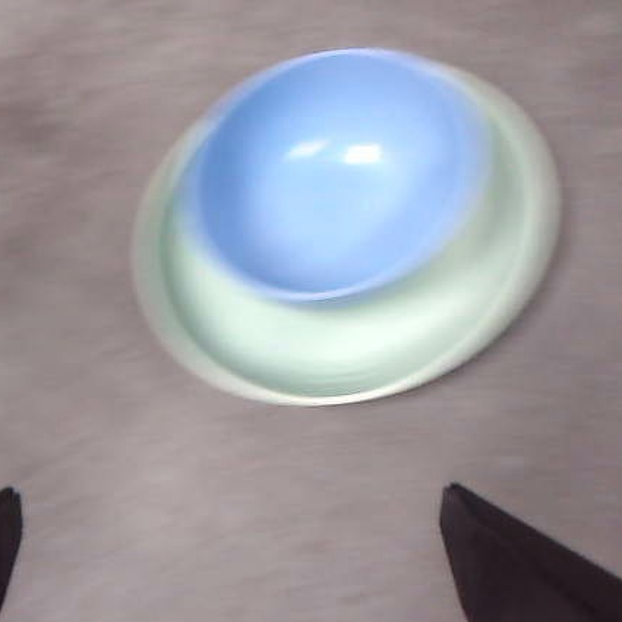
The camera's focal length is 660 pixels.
1. Tell me whether the blue bowl near (337, 167) needs to go down or up in the image to reach the green plate near (337, 359).
Down
2. In terms of horizontal position, is the green plate near (337, 359) to the right of the gripper? Reply YES or NO.
YES
3. Keeping the gripper fixed, which way in the image must the blue bowl near (337, 167) be moved to line up with it: left or right?
Left
